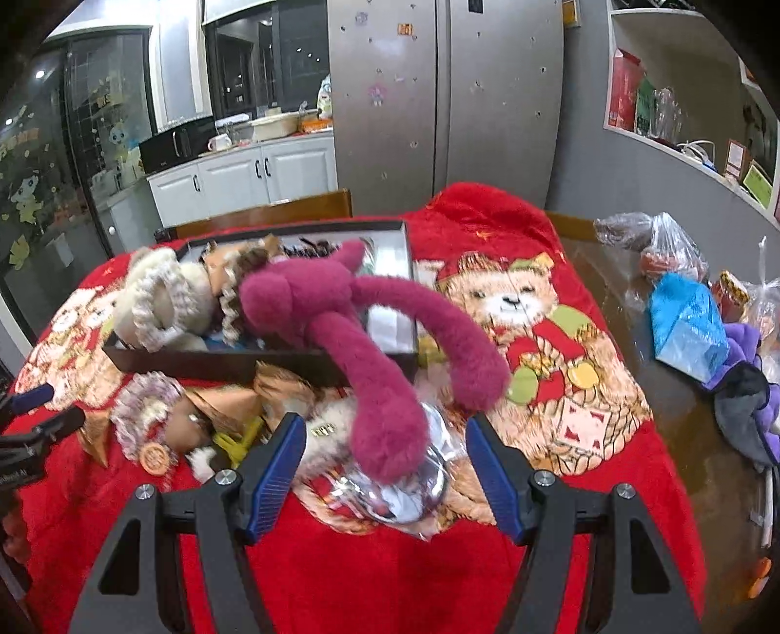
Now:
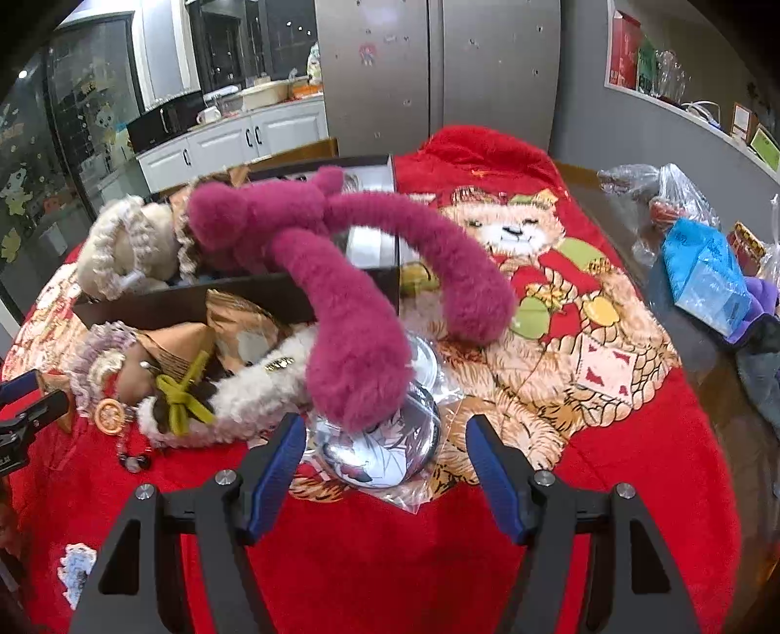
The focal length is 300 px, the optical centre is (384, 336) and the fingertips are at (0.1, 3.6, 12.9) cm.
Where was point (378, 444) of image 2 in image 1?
[400, 491]
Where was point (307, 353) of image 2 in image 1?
[346, 423]
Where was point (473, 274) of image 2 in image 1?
[477, 358]
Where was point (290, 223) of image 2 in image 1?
[327, 308]
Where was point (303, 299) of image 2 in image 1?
[338, 372]
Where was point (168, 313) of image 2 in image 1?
[209, 370]
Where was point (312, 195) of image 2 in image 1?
[343, 278]
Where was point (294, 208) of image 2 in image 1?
[331, 295]
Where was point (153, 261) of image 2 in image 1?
[192, 319]
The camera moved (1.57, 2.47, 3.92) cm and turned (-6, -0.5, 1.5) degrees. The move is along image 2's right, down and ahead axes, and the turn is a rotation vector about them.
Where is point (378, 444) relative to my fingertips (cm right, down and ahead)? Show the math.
In image 1: (400, 491)
Lens distortion: too large to triangulate
Depth ≈ 12.4 cm
Right of the camera ≈ -0.3 cm
Down from the camera ≈ 4.7 cm
Offset = (right, down, depth) − fingertips = (-0.3, 4.7, 12.4) − (0.1, 3.6, 12.9) = (-0.4, 1.1, -0.5) cm
Between the fingers? yes
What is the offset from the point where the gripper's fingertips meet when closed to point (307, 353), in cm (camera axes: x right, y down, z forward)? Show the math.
In image 1: (346, 423)
Lens distortion: small
Without the rotation = (346, 423) rotated by (6, 0.5, -1.5) degrees = (351, 391)
Shift in x = 351 − 307 = 44 px
Pixels from centre = 351 − 384 = -33 px
Depth = (focal length × move right − pixels from centre × move ahead) ÷ shift = (300 × 1.57 − (-33) × 3.92) ÷ 44 = (471 − (-129.36)) ÷ 44 = 600.36 ÷ 44 = 13.6 cm
Right of the camera = (x − centre x) × depth ÷ focal length = (307 − 384) × 13.6 ÷ 300 = -3.5 cm
Down from the camera = (y − centre y) × depth ÷ focal length = (353 − 336) × 13.6 ÷ 300 = 0.8 cm
Offset = (right, down, depth) − fingertips = (-3.5, 0.8, 13.6) − (0.1, 3.6, 12.9) = (-3.6, -2.8, 0.7) cm
Between the fingers? no
